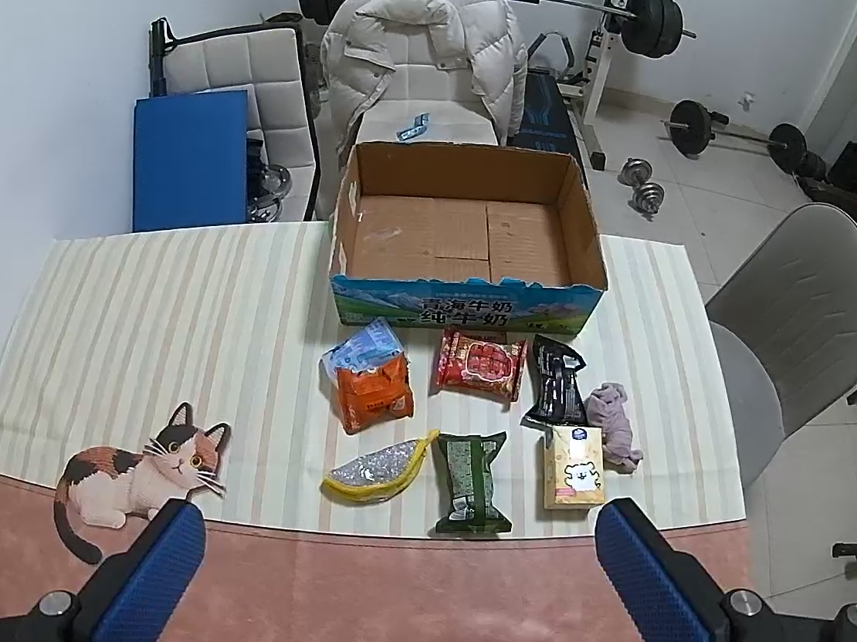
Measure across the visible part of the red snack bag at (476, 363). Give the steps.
Physical size ≈ 10.6 cm
Edges: (438, 357), (521, 372)
Apparent size = √((521 - 438)² + (372 - 357)²) = 84 px
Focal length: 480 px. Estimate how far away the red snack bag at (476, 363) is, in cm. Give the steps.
Distance = focal length × physical size / apparent size = 480 × 10.6 / 84 = 60.6 cm
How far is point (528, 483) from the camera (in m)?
0.541
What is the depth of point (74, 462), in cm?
54.6
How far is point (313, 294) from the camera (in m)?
0.663
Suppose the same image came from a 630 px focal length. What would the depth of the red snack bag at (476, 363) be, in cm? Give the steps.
Distance = focal length × physical size / apparent size = 630 × 10.6 / 84 = 79.5 cm
